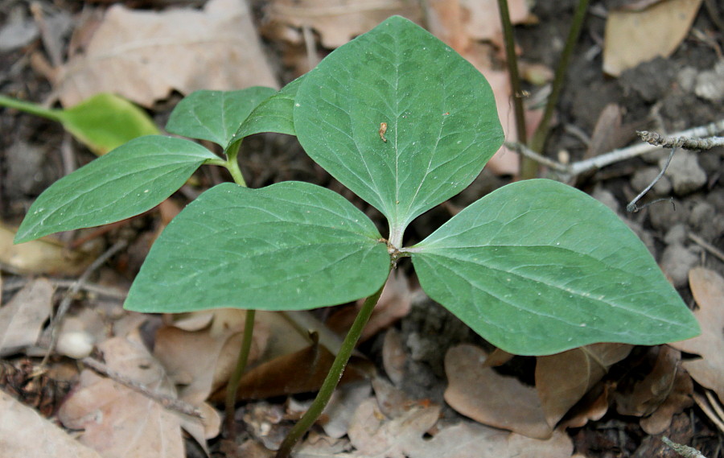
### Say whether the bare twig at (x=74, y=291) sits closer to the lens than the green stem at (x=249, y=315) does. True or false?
false

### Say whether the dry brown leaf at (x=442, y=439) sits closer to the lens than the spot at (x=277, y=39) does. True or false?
true

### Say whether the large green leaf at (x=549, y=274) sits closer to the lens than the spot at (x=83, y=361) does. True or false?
true

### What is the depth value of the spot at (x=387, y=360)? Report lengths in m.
Estimated at 0.398 m.

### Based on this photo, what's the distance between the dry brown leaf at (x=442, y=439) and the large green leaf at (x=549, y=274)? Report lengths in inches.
Close to 4.0 in.

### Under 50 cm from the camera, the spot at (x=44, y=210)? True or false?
true

